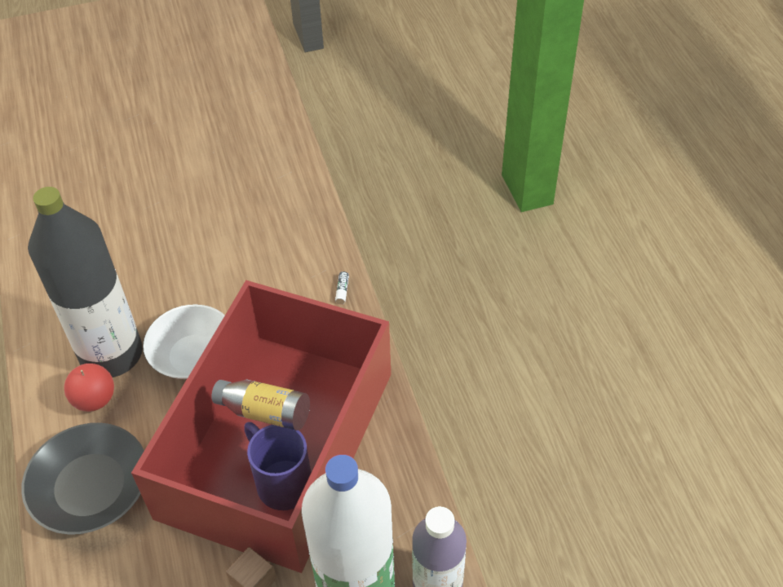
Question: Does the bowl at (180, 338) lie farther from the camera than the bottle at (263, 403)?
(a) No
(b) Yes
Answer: (b)

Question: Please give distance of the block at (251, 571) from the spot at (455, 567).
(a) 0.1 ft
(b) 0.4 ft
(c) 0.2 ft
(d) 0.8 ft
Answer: (d)

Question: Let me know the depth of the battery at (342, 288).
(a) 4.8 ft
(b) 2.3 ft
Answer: (a)

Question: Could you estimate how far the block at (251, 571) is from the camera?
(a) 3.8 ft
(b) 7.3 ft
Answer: (a)

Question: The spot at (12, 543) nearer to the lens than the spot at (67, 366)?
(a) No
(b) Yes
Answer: (a)

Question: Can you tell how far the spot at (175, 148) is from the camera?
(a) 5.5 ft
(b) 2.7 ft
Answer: (a)

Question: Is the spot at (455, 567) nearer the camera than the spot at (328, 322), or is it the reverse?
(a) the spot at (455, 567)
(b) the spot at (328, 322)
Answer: (a)

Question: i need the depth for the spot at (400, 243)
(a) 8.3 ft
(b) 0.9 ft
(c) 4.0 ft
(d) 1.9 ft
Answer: (a)

